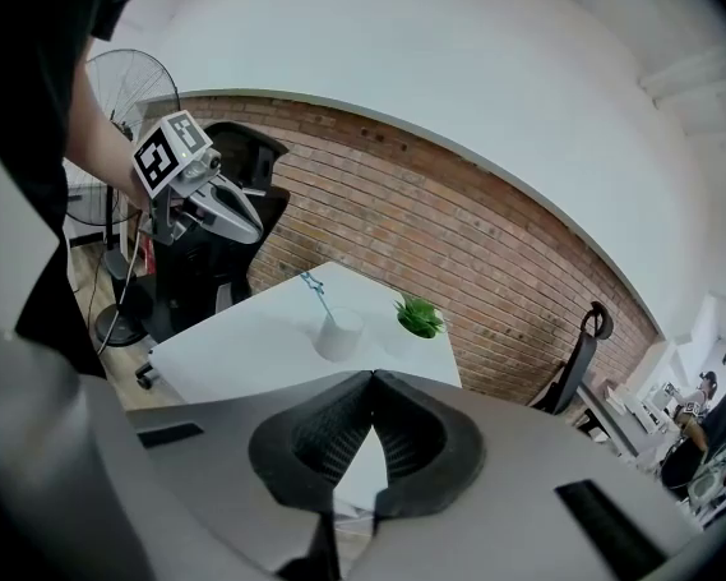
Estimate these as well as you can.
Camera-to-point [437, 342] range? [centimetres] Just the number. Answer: 63
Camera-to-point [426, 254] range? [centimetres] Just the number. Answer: 88
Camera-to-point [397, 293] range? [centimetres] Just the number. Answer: 92
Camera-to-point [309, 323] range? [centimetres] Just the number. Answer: 49
